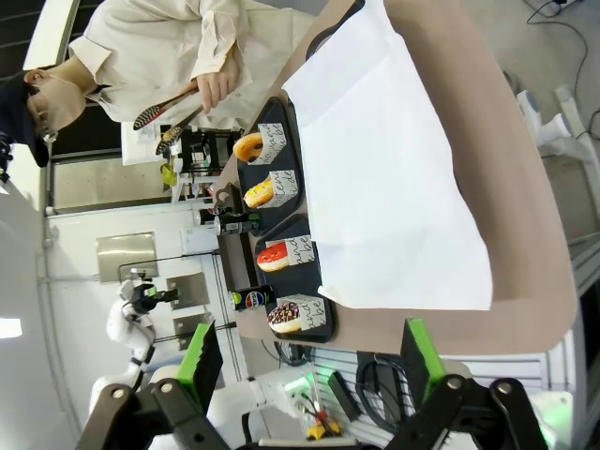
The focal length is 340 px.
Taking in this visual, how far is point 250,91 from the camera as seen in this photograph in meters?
0.812

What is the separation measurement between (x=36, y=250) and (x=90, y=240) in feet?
2.569

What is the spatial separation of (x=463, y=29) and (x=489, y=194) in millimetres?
191

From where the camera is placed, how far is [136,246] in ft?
13.586

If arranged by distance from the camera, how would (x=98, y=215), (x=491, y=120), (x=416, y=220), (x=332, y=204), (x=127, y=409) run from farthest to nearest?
(x=98, y=215) > (x=332, y=204) > (x=416, y=220) > (x=491, y=120) > (x=127, y=409)

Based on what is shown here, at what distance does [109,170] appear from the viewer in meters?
4.075

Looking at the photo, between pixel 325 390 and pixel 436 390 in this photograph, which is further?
pixel 325 390

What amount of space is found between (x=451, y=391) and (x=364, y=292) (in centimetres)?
40.2

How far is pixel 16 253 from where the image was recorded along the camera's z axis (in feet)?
9.702

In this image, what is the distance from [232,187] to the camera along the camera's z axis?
1.041 m

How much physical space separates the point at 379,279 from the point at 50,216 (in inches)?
184.57

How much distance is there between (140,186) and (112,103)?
154.54 inches

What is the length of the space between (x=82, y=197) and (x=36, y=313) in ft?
5.425

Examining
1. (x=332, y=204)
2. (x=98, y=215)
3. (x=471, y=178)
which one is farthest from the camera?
(x=98, y=215)

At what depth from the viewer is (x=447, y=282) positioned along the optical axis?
35.3cm

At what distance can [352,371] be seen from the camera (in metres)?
0.871

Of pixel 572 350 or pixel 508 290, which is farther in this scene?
pixel 572 350

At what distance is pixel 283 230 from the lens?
2.506 feet

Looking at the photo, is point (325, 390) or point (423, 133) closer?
point (423, 133)

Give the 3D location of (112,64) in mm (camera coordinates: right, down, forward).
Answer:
(-441, -391, 640)

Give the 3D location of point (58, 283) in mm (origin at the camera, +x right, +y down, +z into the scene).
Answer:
(-3161, 678, 3611)

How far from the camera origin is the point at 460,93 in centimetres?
33.2

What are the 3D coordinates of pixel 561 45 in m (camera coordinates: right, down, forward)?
(0.998, -0.714, 0.875)
